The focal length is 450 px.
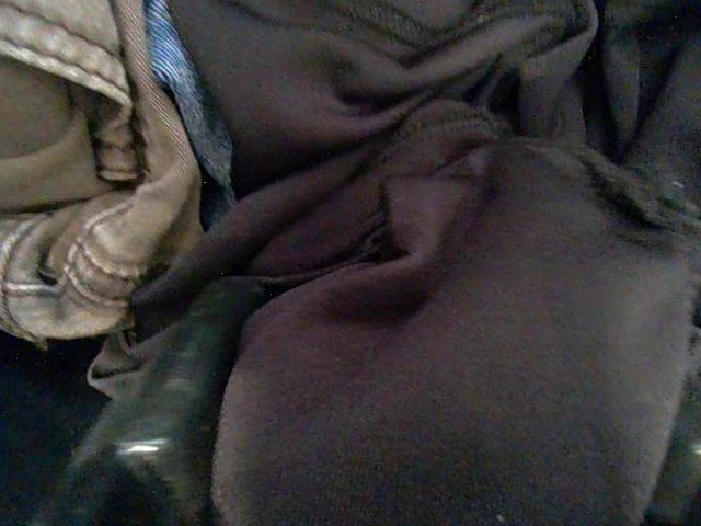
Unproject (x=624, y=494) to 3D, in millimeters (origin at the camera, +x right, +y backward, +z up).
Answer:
(32, -53, -28)

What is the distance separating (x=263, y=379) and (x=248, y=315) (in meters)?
0.023

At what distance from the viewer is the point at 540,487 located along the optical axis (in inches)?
1.99

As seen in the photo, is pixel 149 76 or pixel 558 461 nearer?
pixel 558 461

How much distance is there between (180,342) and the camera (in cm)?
6.8

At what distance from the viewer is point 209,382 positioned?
62 mm

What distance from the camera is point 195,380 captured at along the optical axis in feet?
0.201

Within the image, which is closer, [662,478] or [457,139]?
[662,478]

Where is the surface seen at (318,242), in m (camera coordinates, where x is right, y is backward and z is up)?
(-0.008, -0.089, 0.004)

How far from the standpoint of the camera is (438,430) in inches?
2.15

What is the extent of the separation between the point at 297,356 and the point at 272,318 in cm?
1.1

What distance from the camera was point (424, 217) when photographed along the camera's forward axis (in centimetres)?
7.2

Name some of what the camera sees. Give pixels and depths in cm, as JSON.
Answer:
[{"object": "dark brown garment", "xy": [460, 361], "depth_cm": 5.7}]

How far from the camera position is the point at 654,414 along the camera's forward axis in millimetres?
56

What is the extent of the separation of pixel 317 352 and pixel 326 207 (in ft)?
0.113

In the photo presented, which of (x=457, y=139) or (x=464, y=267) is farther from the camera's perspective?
(x=457, y=139)

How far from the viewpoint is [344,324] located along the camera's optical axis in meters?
0.067

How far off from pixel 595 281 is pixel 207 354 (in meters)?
0.056
